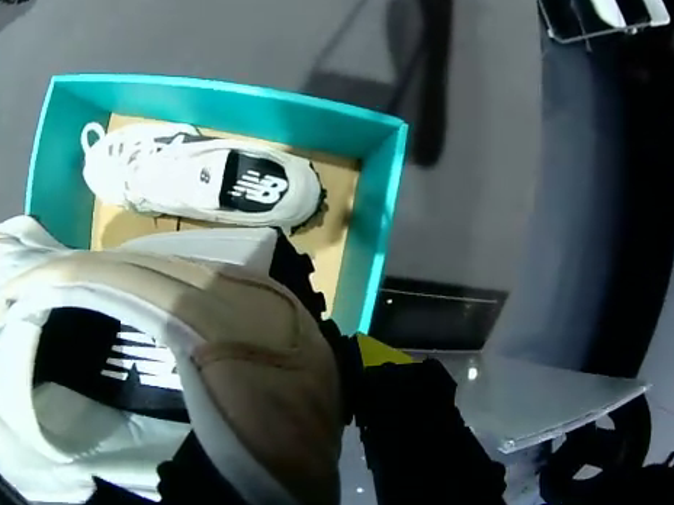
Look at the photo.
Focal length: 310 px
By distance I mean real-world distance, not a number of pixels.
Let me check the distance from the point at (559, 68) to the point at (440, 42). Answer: Approximately 59.3 in
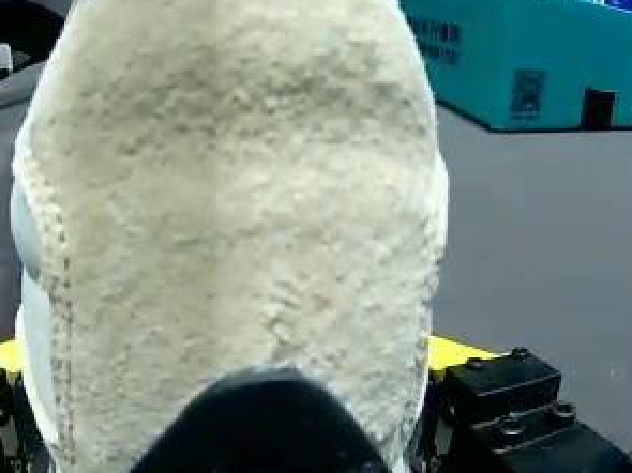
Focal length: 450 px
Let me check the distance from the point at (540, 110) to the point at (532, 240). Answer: Approximately 9.5 in
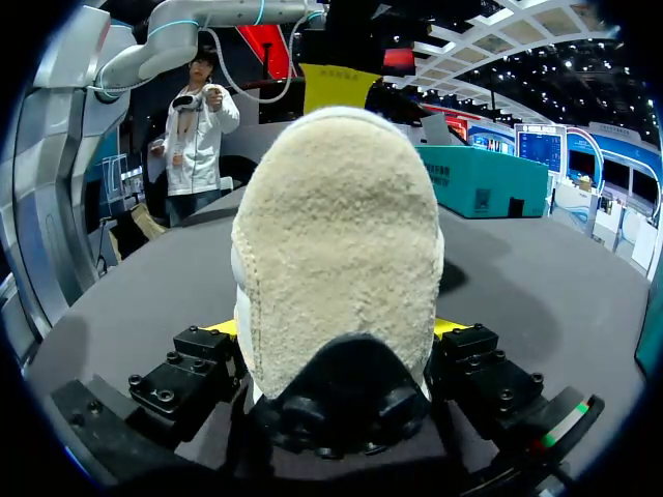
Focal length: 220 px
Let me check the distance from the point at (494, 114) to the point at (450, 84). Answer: Approximately 60.7 in
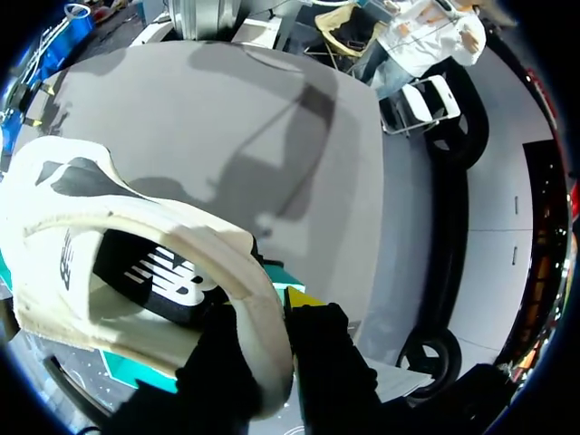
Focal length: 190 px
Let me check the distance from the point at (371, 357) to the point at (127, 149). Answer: Approximately 88.8 in
